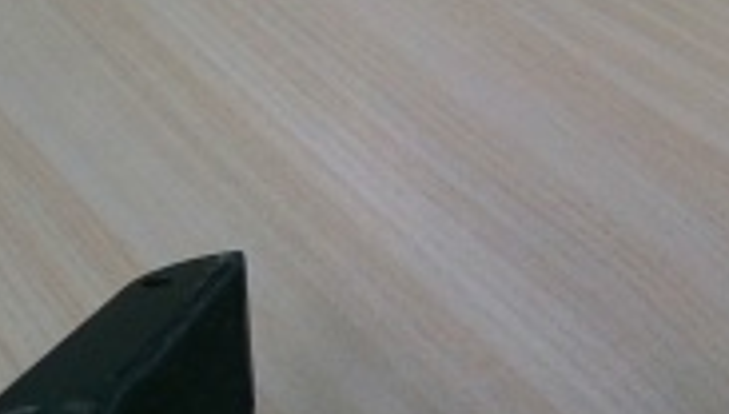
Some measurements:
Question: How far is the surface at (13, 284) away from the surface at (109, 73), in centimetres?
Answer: 4.3

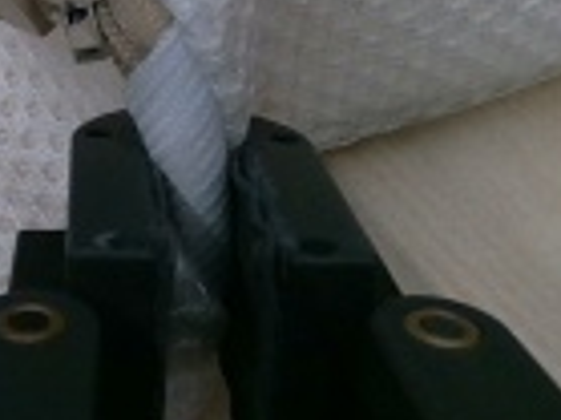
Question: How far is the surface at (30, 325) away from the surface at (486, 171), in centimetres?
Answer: 7.5

